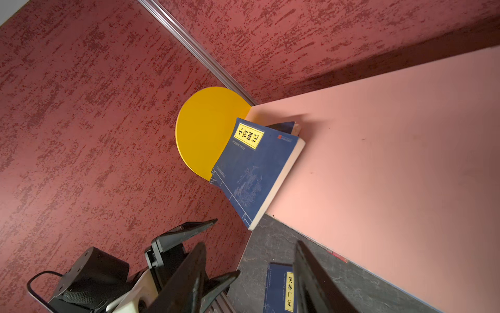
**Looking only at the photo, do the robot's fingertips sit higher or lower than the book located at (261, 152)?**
lower

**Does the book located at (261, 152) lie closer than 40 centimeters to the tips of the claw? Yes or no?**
yes

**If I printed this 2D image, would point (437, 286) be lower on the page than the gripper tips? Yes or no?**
yes

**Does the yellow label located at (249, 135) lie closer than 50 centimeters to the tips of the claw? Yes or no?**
yes

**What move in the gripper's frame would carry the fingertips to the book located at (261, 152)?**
right: 2.6 centimeters, then down: 3.7 centimeters, then forward: 18.4 centimeters

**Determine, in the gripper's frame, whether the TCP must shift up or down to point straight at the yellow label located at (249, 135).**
down

